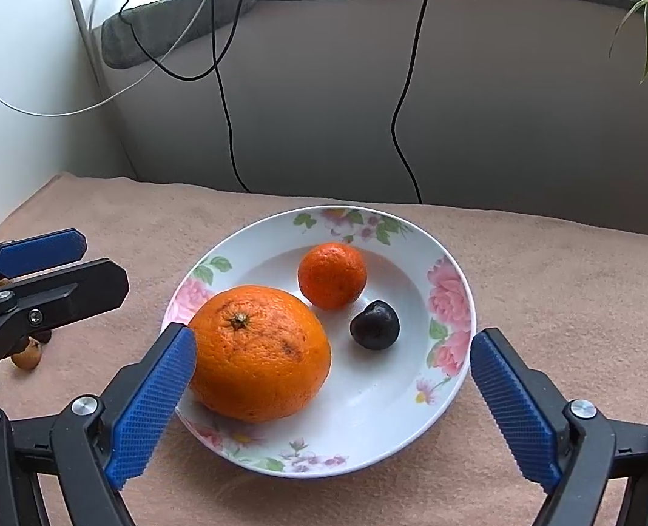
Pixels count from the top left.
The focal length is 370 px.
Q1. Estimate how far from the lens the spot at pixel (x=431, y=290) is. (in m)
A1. 0.21 m

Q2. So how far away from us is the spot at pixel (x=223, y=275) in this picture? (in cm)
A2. 24 cm

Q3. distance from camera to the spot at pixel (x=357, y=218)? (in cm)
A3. 25 cm

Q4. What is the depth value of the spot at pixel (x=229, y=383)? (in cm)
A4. 15 cm

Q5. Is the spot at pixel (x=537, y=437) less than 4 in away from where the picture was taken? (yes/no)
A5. Yes

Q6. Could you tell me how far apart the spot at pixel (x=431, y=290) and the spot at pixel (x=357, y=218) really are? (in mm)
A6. 74 mm

